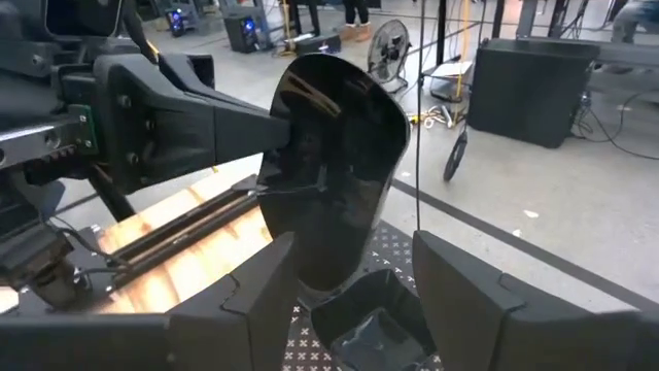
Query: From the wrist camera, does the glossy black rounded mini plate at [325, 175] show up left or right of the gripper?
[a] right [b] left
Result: b
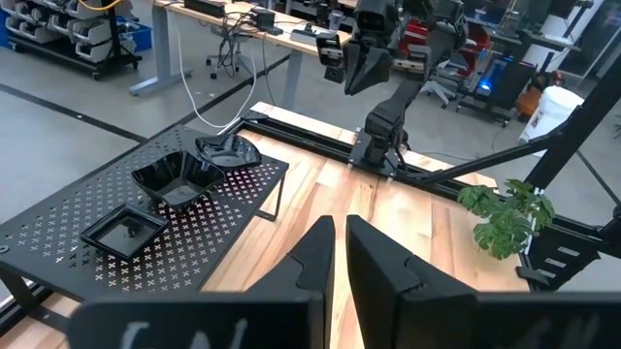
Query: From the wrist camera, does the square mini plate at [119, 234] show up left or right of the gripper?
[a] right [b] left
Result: b
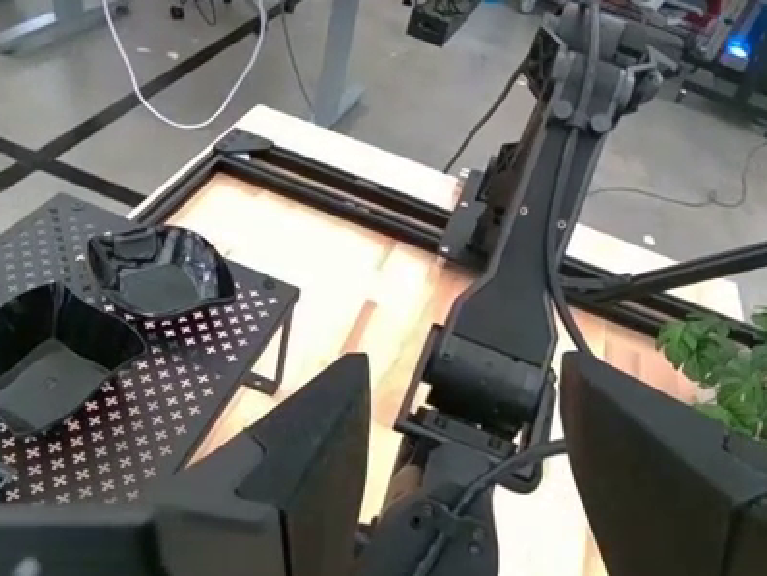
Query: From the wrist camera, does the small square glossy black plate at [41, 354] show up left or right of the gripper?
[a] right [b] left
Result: b
